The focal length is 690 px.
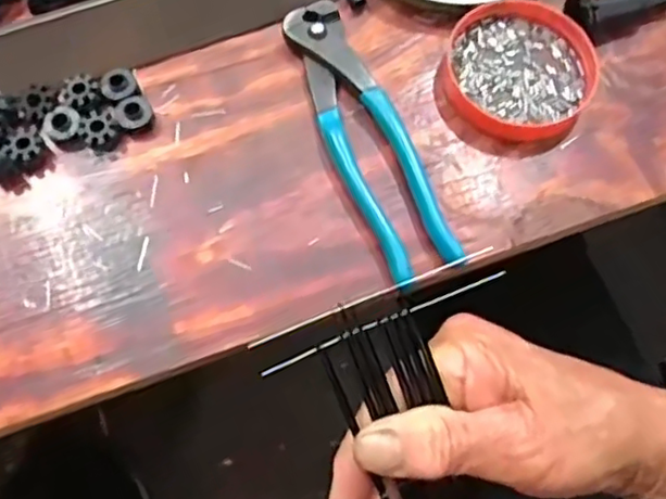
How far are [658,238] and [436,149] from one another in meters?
1.03

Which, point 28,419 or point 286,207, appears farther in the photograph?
point 286,207

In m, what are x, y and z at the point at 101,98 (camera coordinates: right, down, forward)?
(-0.121, -0.080, 0.358)

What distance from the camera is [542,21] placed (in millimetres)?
379

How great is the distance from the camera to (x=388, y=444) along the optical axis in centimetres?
25.7

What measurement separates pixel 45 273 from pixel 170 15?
204 millimetres

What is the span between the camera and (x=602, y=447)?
0.848 ft

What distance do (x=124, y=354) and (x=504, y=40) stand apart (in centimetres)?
26.5

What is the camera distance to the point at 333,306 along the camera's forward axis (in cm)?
33.3

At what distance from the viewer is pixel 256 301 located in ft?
1.10

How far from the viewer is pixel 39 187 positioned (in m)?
0.35

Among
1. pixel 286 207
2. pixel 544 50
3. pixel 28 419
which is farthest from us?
pixel 544 50

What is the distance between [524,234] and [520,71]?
0.10 meters

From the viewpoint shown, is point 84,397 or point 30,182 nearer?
point 84,397

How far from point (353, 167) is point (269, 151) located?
0.05m

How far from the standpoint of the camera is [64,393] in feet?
1.03

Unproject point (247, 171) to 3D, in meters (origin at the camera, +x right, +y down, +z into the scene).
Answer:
(-0.044, -0.041, 0.357)

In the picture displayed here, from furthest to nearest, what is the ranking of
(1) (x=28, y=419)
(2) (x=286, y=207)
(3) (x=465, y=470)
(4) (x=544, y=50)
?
(4) (x=544, y=50), (2) (x=286, y=207), (1) (x=28, y=419), (3) (x=465, y=470)

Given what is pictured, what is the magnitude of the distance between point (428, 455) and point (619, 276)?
1217mm

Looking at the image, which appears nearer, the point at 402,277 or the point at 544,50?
the point at 402,277

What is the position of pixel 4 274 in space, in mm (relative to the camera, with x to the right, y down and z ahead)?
(-157, 12, 334)

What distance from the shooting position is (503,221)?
0.35 m

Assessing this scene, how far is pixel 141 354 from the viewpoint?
1.058ft
